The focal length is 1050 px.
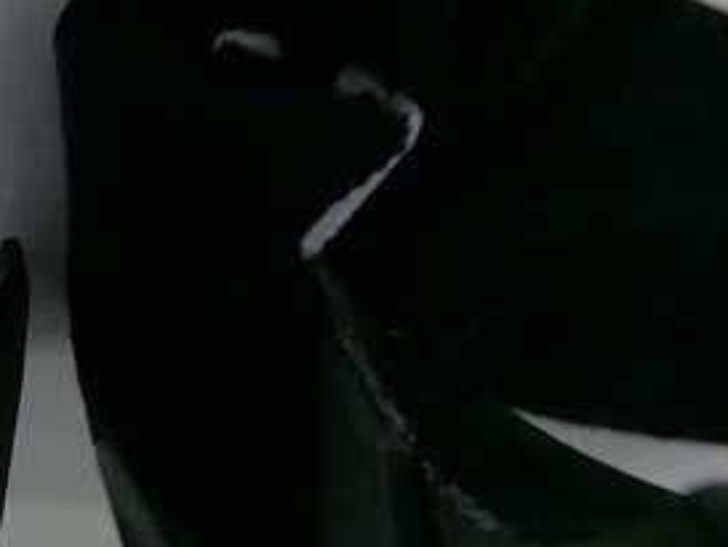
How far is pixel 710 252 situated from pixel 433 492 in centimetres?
13.2

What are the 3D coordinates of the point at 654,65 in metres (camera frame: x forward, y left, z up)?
(0.169, -0.045, 0.033)

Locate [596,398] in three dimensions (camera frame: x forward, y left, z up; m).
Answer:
(0.199, -0.041, -0.022)

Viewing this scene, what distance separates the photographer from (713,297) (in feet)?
0.647

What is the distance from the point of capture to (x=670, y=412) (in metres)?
0.210

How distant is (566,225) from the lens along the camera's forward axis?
17.6 centimetres

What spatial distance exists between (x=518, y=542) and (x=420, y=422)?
4.2cm

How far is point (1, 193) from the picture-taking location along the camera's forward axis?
14.2cm

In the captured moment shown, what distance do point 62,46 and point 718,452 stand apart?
17.7 cm

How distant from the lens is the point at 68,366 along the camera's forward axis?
0.165 metres

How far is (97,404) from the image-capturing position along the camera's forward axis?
0.502 feet

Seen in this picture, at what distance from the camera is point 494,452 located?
8.5cm

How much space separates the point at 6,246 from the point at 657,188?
105 millimetres

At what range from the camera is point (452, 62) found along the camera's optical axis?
14.7 centimetres

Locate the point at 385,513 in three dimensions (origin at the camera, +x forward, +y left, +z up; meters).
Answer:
(0.081, -0.001, -0.018)

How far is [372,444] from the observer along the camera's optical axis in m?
0.088

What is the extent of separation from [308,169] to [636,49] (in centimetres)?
5.9
